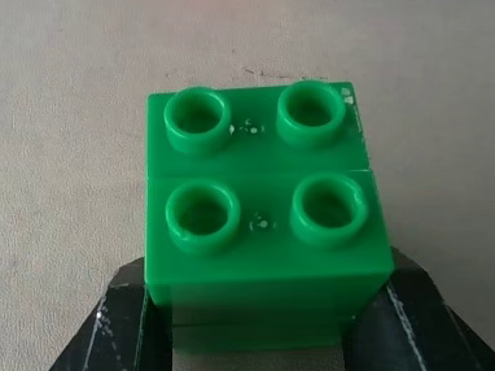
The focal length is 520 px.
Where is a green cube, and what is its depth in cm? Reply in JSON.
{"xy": [267, 251], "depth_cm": 7.0}
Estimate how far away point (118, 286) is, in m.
0.084
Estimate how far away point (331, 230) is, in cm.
6.7
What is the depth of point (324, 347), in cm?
8.5
